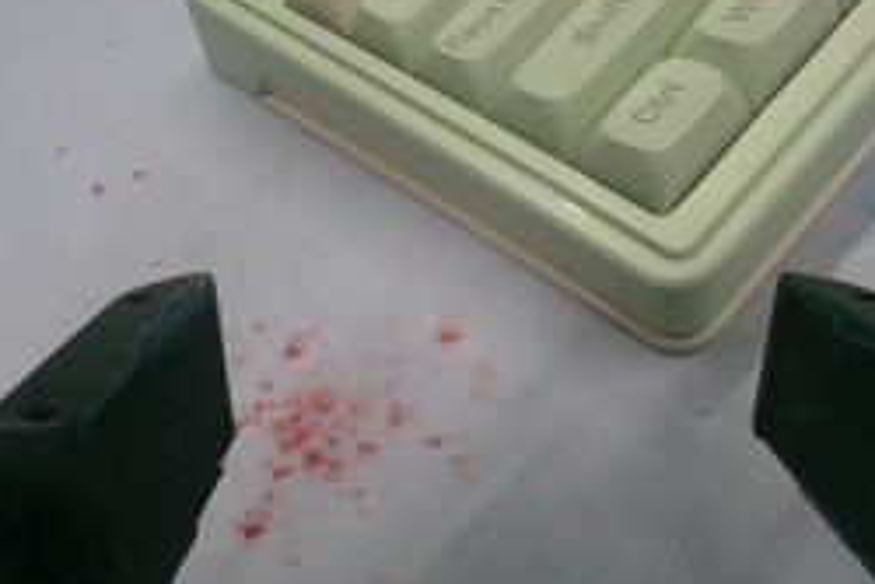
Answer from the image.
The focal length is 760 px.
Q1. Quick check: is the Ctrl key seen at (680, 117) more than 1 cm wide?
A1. Yes.

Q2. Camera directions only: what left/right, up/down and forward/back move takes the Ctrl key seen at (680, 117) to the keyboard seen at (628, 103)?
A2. 0.7 cm to the left / 0.4 cm up / 0.5 cm forward.

